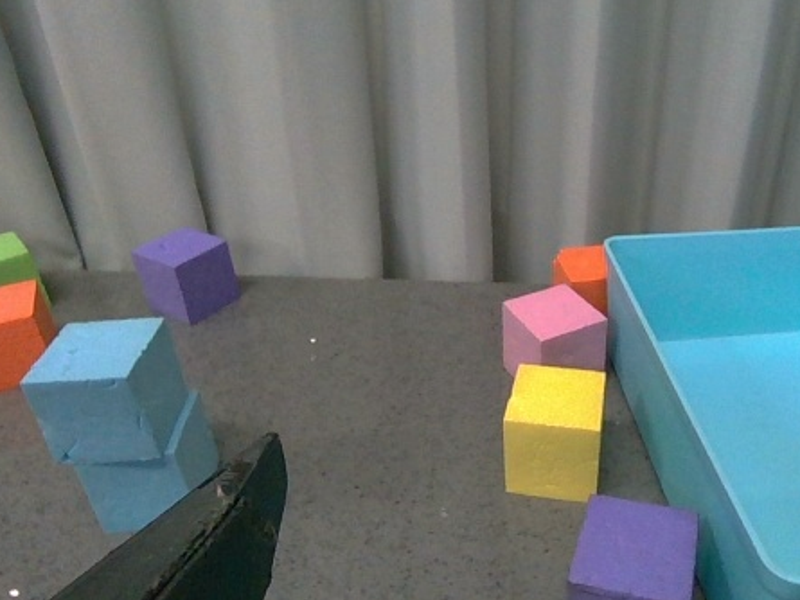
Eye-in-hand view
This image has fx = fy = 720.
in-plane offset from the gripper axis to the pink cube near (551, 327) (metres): right 0.023 / down 0.209
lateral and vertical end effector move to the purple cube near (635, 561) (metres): right 0.053 / down 0.212
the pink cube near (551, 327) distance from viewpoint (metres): 0.512
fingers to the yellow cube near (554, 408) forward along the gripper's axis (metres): 0.262
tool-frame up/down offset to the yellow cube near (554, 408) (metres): down 0.206
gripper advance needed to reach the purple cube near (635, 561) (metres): 0.155
